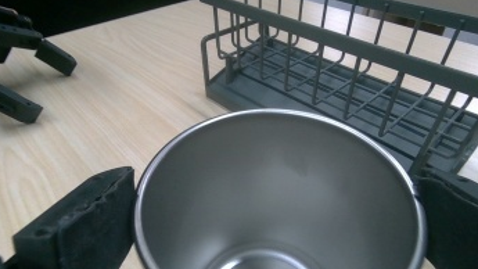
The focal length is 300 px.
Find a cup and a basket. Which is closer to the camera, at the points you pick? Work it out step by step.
Cup: pixel (277, 219), depth: about 12.7 cm
Basket: pixel (369, 81), depth: about 26.1 cm
Comparison: 12.7 < 26.1
Closer: cup
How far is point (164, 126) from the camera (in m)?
0.285
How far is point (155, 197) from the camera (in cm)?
9.0
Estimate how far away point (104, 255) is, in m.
0.071
